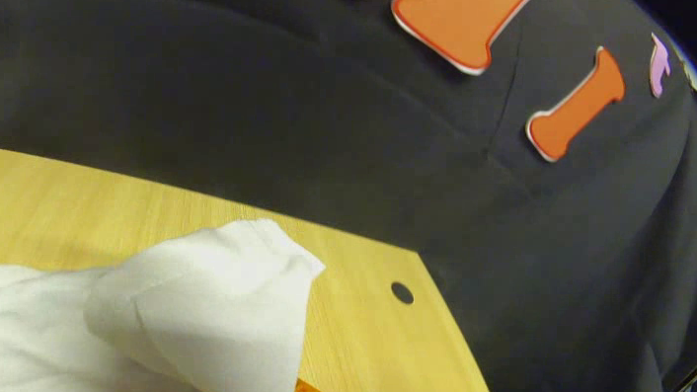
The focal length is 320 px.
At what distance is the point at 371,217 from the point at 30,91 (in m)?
0.62

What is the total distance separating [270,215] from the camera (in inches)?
21.08

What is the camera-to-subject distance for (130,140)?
0.37 m

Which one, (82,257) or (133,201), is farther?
(133,201)

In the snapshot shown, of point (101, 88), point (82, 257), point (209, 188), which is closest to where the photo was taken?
point (82, 257)

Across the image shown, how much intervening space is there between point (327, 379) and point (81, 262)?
0.32 meters

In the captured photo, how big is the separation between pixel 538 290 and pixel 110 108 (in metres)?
0.86

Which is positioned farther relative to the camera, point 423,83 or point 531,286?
point 531,286

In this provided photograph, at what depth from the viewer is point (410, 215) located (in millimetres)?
601

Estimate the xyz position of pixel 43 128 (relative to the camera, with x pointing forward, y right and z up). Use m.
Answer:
(0.296, -0.428, 0.144)

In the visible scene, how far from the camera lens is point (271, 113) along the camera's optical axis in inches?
15.29

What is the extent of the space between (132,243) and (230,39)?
300mm

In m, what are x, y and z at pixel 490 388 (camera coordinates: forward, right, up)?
(0.659, 0.436, -0.555)

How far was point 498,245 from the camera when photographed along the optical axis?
60.6 cm

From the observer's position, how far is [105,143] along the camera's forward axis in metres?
0.36

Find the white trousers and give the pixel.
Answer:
(115,348)

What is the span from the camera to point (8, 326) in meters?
0.10

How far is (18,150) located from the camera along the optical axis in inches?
11.59
